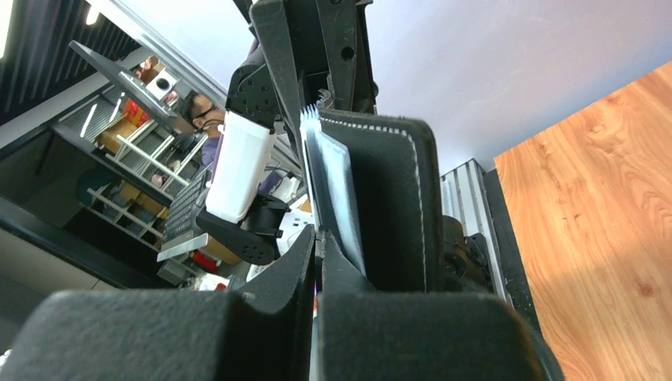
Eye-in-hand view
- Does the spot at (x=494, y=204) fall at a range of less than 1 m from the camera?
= yes
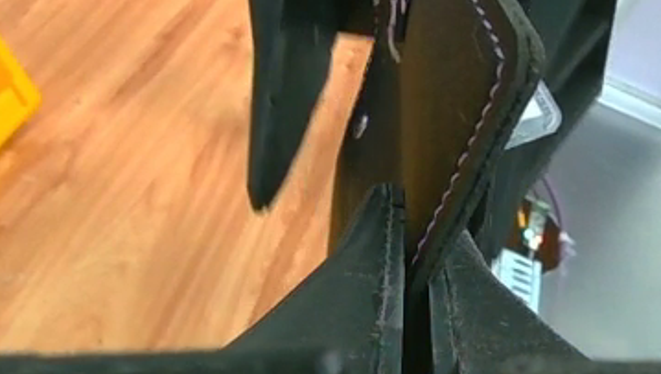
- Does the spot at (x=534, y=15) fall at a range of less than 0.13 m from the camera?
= no
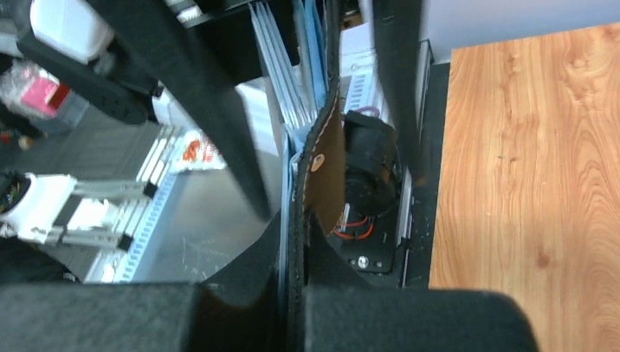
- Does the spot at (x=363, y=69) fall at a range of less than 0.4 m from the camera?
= no
